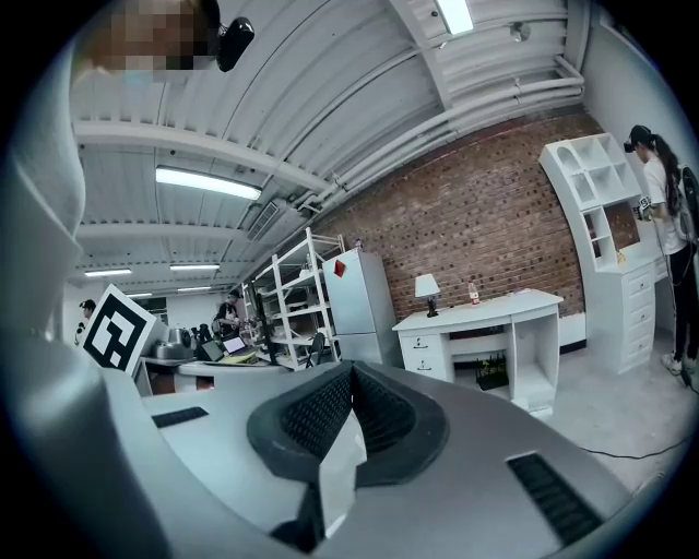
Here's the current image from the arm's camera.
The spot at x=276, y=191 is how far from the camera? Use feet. 7.5
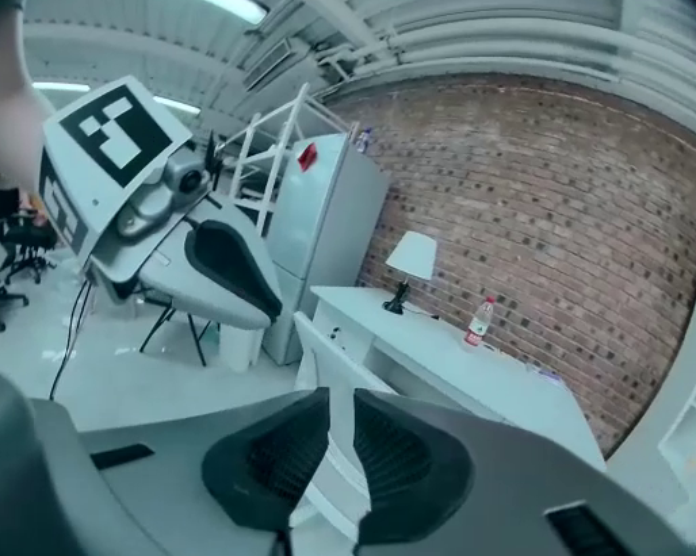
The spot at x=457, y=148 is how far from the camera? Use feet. 3.8
